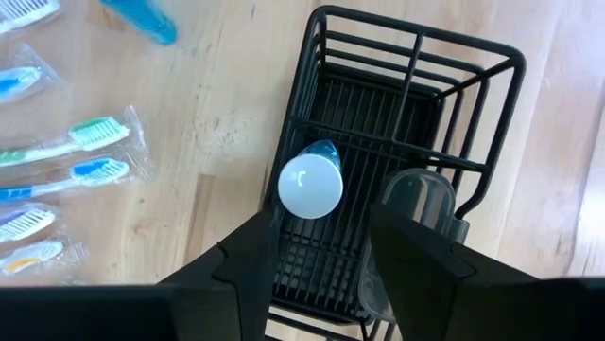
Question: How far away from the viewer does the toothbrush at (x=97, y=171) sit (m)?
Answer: 0.199

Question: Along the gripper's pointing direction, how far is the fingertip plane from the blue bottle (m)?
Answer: 0.081

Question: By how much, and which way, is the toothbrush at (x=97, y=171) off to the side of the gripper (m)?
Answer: left: 0.143

